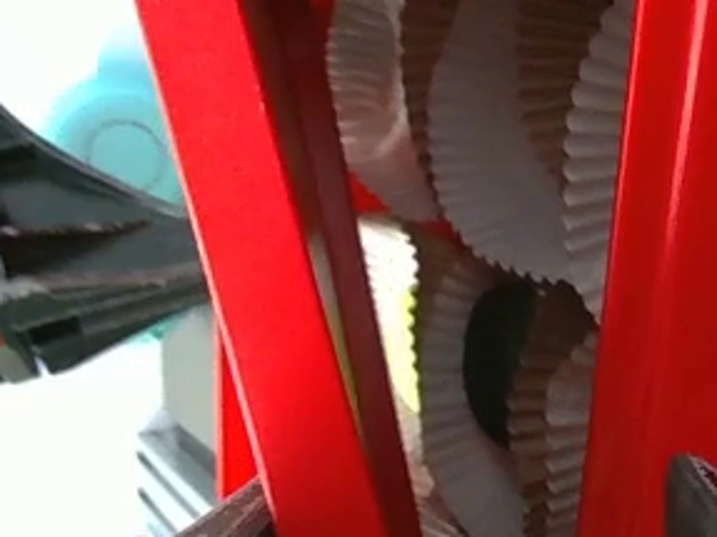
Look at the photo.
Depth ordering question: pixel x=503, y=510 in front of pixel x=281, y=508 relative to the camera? No.
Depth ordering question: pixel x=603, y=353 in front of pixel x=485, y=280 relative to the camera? Yes.
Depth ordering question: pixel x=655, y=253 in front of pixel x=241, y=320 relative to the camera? No.
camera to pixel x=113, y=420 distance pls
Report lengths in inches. Around 30.1 inches.
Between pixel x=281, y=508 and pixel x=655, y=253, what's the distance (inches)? Around 2.8 inches.
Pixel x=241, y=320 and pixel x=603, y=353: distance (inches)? Around 2.6 inches.
